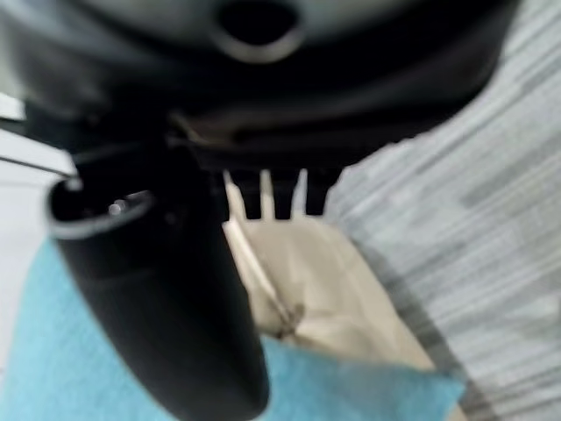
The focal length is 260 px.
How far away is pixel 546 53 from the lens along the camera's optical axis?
1.677ft

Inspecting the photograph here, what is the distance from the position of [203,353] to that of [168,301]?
0.74 inches

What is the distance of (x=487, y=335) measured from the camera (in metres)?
0.519

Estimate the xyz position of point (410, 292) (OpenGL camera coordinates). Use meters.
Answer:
(0.315, -0.176, -0.638)

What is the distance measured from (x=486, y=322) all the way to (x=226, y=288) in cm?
64.9

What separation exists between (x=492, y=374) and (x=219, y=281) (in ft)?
2.187

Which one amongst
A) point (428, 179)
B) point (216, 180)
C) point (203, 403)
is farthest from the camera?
point (428, 179)

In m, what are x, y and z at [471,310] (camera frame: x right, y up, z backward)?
(0.394, -0.187, -0.546)

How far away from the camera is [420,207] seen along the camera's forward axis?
65.1 centimetres

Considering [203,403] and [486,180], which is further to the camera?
[486,180]

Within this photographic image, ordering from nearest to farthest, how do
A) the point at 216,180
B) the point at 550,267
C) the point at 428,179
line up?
the point at 216,180
the point at 550,267
the point at 428,179

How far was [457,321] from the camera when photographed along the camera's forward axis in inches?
22.01

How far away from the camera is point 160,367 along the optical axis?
0.227 ft

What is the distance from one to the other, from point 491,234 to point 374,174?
12.19 inches

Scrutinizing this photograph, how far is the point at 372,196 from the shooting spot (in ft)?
2.452

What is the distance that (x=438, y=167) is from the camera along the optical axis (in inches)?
25.00

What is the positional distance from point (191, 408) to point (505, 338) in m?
0.644

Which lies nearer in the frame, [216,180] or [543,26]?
[216,180]

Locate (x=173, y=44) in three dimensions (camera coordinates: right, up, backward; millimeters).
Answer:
(-18, 29, -43)

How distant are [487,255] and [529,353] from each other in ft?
0.600

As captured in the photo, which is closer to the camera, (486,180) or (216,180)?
(216,180)

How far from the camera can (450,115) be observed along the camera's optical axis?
0.205ft

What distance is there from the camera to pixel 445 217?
0.610 metres
